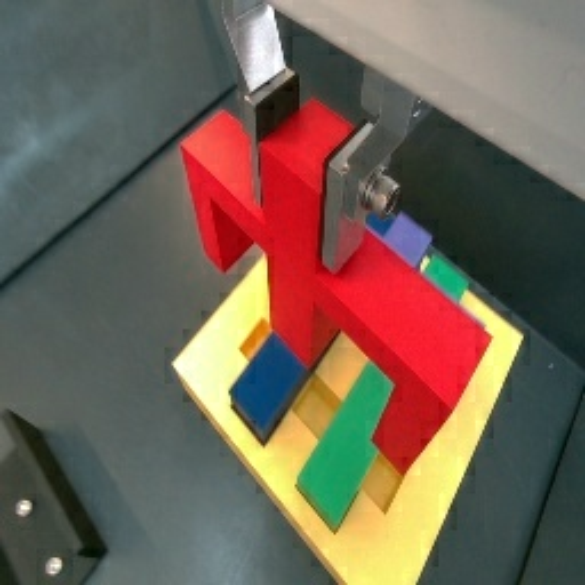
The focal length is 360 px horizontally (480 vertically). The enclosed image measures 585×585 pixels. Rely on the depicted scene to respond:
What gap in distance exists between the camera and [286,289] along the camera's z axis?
17.2 cm

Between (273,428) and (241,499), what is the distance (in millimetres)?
77

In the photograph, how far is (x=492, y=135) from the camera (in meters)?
0.067

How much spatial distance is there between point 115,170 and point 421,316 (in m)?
0.445

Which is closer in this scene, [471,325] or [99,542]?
[471,325]

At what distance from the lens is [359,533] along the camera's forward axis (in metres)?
0.265

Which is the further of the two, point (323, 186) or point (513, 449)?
point (513, 449)

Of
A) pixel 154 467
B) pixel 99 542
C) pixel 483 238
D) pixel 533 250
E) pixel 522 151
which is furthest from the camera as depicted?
pixel 483 238

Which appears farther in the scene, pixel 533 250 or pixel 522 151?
pixel 533 250

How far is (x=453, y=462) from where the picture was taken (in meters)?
0.285

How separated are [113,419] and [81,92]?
0.306 m

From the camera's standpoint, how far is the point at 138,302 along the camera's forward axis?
1.319ft

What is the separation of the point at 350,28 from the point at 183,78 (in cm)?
49.2

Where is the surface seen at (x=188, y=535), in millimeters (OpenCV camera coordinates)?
(-86, 161, 312)

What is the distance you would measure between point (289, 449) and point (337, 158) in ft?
0.721

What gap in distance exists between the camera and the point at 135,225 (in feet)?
1.462

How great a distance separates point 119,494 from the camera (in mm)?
324

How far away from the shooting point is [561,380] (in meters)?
0.370

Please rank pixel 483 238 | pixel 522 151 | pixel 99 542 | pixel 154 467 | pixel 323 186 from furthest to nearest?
pixel 483 238
pixel 154 467
pixel 99 542
pixel 323 186
pixel 522 151

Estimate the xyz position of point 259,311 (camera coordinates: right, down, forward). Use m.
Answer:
(-0.025, 0.014, 0.338)

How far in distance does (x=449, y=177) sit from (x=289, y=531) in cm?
31.6

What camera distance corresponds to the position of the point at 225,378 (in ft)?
1.023

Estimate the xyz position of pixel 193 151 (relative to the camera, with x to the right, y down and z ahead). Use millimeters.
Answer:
(-47, -54, 181)
